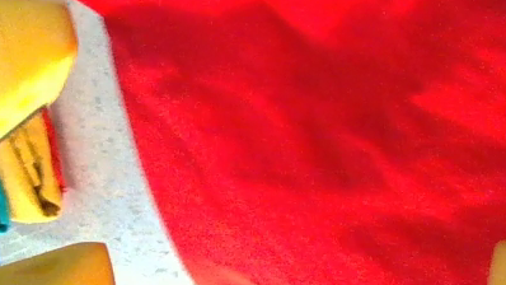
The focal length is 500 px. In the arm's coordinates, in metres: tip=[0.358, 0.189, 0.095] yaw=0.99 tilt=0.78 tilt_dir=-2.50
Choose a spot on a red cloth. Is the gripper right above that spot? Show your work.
Red cloth: pixel (504, 17)
Spot straight below the gripper: (446, 175)
Gap right in the picture ≈ 0.012 m
Gap up in the picture ≈ 0.044 m
Picture right, in the arm's axes = (cos(yaw), sin(yaw)) = (cos(0.99), sin(0.99)) = (0.549, 0.836)
Picture up, in the arm's axes = (-sin(yaw), cos(yaw)) = (-0.836, 0.549)
Move = gap right × picture right + gap up × picture up = 0.012 × (0.549, 0.836) + 0.044 × (-0.836, 0.549) = (-0.030, 0.034) m
New position = tip + move = (0.358, 0.189) + (-0.030, 0.034) = (0.328, 0.223) m
Distance to move = √((-0.030)² + 0.034²) = 0.045 m
Lined up (within 0.02 m)? 0.045 ≥ 0.02, so no
